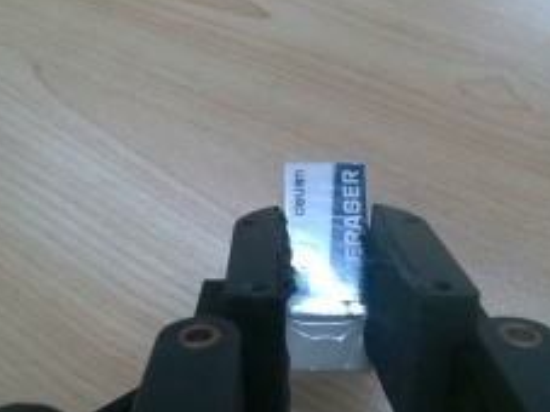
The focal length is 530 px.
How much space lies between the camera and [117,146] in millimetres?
152

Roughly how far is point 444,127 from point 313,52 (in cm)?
4.6

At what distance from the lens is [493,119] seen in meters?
0.15

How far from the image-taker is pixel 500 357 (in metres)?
0.06

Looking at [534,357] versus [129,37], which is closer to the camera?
[534,357]

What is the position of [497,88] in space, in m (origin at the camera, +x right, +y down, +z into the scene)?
(0.066, -0.035, 0.155)

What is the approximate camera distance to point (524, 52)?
161 mm

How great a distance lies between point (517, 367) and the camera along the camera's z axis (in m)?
0.06

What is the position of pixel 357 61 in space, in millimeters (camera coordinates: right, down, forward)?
(25, -44, 161)

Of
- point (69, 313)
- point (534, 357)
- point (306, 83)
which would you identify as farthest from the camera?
point (306, 83)

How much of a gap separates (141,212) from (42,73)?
0.06 metres

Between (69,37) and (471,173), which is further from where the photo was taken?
(69,37)

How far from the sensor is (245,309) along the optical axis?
0.07 m

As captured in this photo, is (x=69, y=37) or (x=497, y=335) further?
(x=69, y=37)

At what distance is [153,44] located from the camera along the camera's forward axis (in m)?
0.17

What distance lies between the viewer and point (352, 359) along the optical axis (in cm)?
9.1

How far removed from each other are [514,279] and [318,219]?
0.06 metres

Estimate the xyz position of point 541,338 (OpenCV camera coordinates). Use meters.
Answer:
(0.035, 0.018, 0.069)

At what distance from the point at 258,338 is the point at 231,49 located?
0.11 meters

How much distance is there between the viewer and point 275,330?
0.07 m

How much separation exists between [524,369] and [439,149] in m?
0.09

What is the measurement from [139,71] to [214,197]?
1.98 inches

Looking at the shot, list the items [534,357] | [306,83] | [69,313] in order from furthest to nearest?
1. [306,83]
2. [69,313]
3. [534,357]
